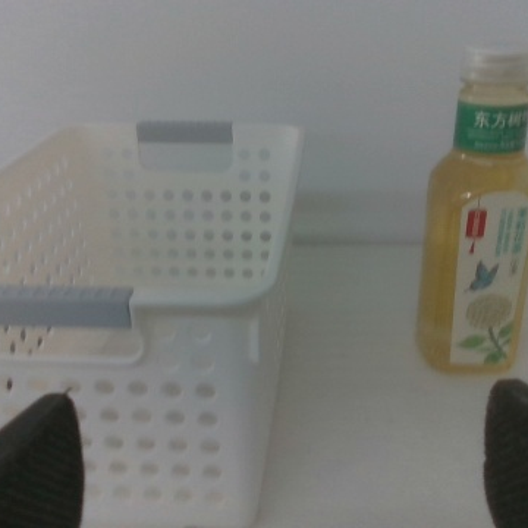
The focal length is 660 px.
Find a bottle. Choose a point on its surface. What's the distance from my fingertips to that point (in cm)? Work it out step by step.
Where the fingertips would meet: at (290, 426), depth ≈ 11.9 cm
Bottle: at (486, 184), depth ≈ 37.0 cm
Forward = object depth − fingertip depth = 37.0 − 11.9 = 25.1 cm
Right of the fingertips ≈ 11.7 cm
Down from the fingertips ≈ -7.5 cm
Distance = √(forward² + right² + down²) = √(25.1² + 11.7² + (-7.5)²) = 28.7 cm
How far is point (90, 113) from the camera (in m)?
0.596
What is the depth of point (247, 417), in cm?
29.6
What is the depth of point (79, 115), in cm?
59.7
